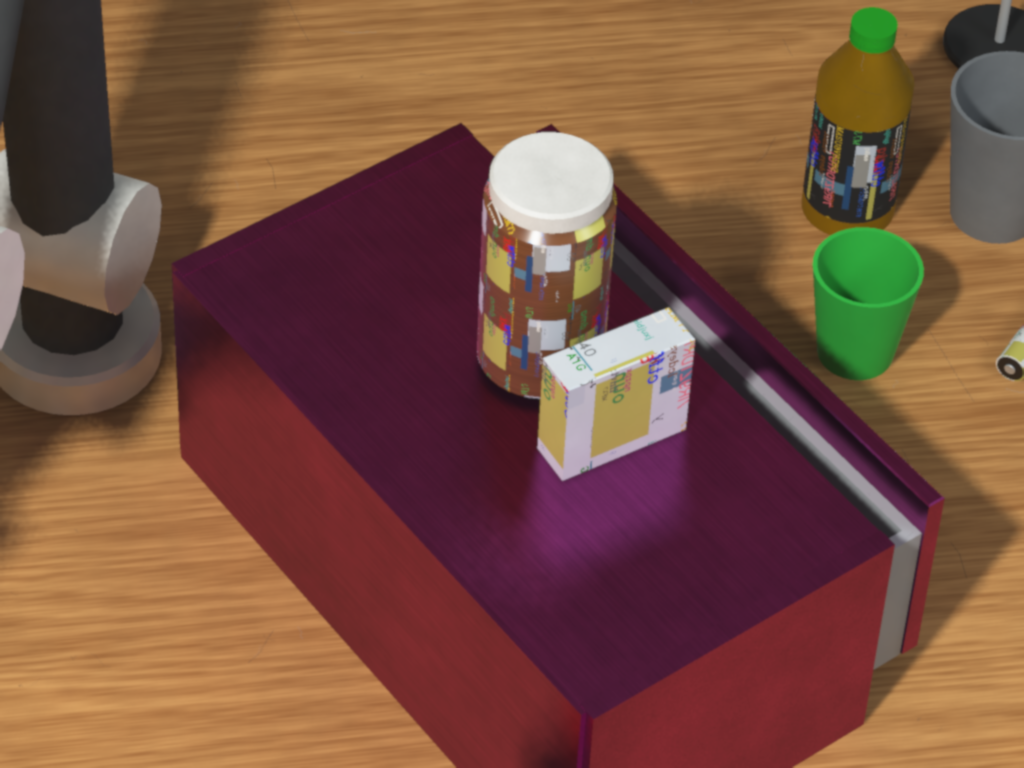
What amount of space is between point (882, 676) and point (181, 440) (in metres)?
0.460

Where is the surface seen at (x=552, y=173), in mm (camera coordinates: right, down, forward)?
(22, -117, 2073)

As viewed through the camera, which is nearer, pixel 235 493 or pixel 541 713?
pixel 541 713

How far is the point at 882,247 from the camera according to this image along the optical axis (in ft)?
7.858

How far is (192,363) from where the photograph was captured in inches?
88.95

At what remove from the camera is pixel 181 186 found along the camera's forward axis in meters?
2.507

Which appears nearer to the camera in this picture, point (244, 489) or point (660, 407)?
point (660, 407)

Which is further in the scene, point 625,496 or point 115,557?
point 115,557

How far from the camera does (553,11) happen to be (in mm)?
2638

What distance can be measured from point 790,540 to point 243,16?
0.716 metres

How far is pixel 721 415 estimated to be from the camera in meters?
2.161

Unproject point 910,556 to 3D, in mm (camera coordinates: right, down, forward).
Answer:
(232, 100, 2170)

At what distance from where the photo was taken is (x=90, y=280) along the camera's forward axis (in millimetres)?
2276

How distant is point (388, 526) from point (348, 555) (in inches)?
2.98

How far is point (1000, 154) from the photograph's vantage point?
242.4 centimetres

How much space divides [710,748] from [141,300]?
51.2 centimetres

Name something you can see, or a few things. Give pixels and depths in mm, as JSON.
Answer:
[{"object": "jar", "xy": [543, 255], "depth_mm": 2069}, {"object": "cup", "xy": [863, 299], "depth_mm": 2425}]

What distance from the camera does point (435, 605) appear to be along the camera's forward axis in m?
2.112
